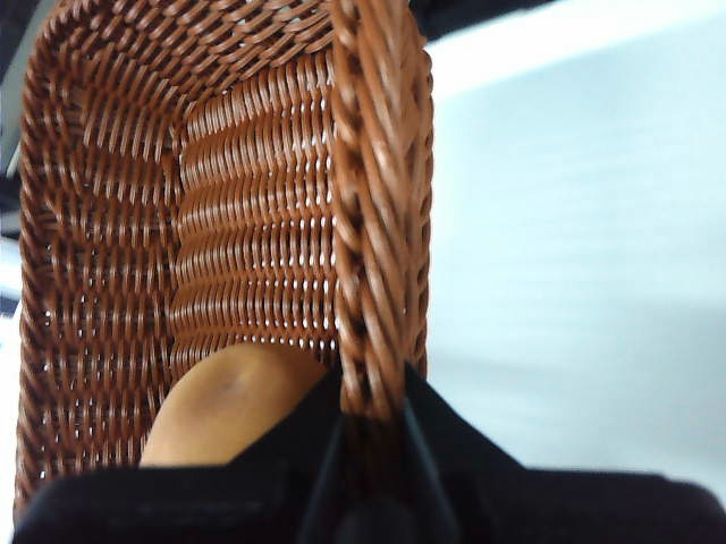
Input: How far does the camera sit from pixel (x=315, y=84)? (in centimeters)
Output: Roughly 19.2 centimeters.
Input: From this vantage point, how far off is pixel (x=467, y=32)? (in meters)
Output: I'd estimate 0.406 meters.
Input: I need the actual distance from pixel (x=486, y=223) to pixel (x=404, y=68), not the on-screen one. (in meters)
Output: ~0.234 meters
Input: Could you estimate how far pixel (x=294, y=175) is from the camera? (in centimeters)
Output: It's roughly 19.5 centimeters from the lens.
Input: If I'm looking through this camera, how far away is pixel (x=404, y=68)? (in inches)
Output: That's 4.3 inches.
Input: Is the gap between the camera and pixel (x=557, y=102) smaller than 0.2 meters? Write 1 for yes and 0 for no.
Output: 0
